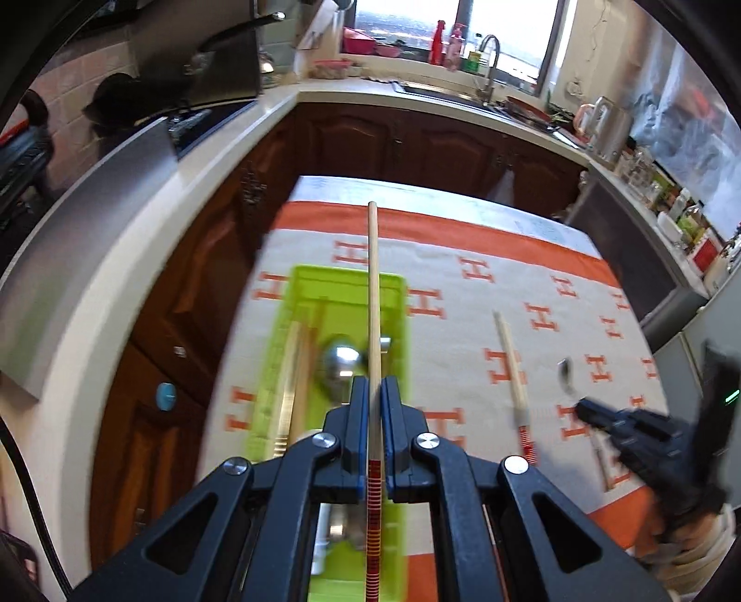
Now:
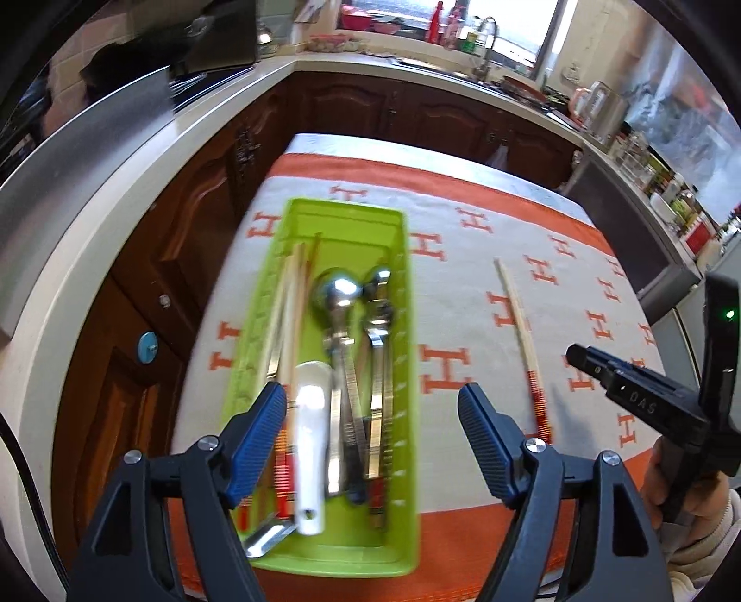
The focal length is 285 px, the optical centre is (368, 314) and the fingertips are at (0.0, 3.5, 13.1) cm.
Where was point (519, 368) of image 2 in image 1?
[512, 424]
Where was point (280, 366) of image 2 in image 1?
[290, 433]
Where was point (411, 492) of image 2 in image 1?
[401, 540]
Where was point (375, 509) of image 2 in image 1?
[371, 552]
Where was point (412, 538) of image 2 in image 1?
[402, 575]
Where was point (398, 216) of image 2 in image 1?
[397, 280]
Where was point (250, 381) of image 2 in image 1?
[263, 448]
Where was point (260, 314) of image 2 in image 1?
[268, 386]
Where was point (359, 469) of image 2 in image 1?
[358, 521]
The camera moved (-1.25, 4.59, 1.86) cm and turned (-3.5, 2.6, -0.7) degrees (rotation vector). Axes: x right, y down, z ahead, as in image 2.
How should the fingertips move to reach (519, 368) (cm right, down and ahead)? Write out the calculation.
Same point in image 1: (512, 424)
Lens distortion: too large to triangulate
Estimated depth ≈ 24.7 cm
Right of the camera ≈ 14.7 cm
Down from the camera ≈ 5.3 cm
Offset = (right, down, depth) - fingertips = (14.7, 5.3, 24.7) - (0.0, 3.5, 13.1) = (14.7, 1.8, 11.6) cm
Is that point where the fingertips would close? no
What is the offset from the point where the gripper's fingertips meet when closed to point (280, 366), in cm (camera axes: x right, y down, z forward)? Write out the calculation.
Same point in image 1: (290, 433)
Lens distortion: too large to triangulate
Estimated depth ≈ 19.8 cm
Right of the camera ≈ -6.4 cm
Down from the camera ≈ 3.8 cm
Offset = (right, down, depth) - fingertips = (-6.4, 3.8, 19.8) - (0.0, 3.5, 13.1) = (-6.4, 0.3, 6.7) cm
Is that point where the fingertips would close? no
